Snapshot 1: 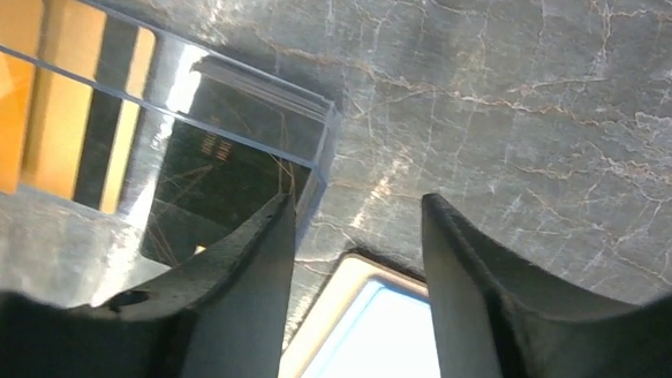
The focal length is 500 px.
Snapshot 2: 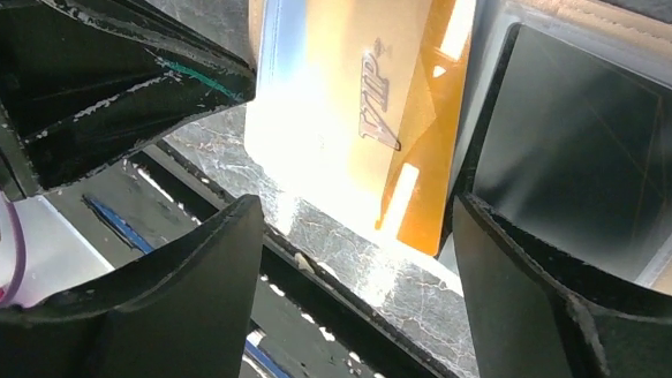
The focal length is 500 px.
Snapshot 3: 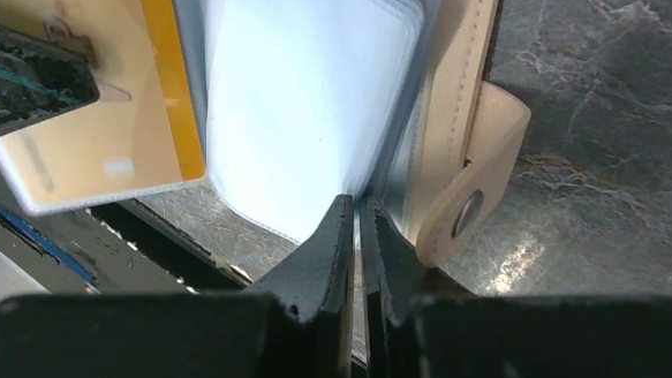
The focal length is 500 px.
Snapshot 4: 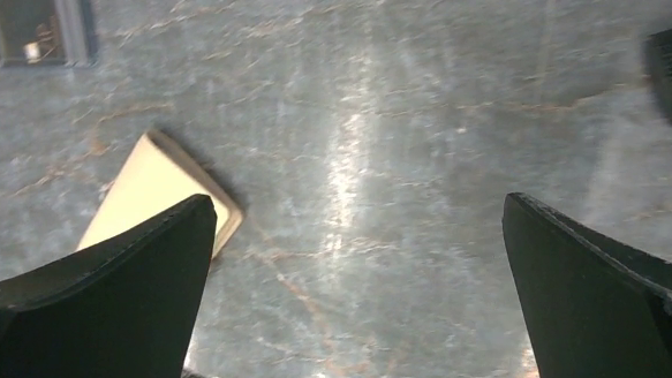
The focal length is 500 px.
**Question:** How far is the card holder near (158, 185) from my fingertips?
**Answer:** approx. 18.5 cm

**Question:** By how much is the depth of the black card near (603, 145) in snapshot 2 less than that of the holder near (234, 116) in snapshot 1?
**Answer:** 8.3 cm

